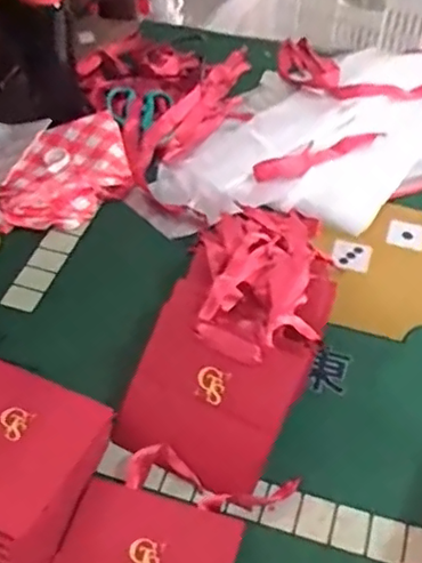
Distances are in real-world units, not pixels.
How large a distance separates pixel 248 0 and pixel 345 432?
3.416 ft

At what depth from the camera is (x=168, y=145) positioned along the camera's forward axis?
2.835ft

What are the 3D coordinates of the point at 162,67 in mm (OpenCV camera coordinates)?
(-68, -296, 963)

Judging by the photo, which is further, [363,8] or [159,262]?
[363,8]

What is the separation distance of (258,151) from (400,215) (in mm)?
201

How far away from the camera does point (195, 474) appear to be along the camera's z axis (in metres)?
0.577

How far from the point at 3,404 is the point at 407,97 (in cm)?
70.0

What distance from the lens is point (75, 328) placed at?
736mm

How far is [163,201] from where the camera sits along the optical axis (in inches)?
31.93

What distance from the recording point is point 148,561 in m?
0.520

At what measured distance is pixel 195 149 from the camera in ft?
2.882

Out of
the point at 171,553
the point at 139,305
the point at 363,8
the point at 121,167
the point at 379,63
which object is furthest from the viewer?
the point at 363,8

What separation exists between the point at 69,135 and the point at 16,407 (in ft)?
1.337

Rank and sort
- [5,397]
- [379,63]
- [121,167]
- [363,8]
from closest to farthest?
[5,397] < [121,167] < [379,63] < [363,8]

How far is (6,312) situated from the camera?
0.734m

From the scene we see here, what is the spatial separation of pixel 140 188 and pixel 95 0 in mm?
403

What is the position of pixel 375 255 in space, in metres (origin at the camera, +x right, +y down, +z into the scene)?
(0.192, -0.029, 0.781)

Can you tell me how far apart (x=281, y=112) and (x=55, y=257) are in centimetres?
38.2

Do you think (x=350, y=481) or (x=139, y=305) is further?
(x=139, y=305)

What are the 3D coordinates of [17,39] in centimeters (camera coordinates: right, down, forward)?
(-22.3, -27.7, 80.1)

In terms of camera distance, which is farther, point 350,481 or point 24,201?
point 24,201

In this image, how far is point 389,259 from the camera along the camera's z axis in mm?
773

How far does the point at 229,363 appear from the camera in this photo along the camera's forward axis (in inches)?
22.95
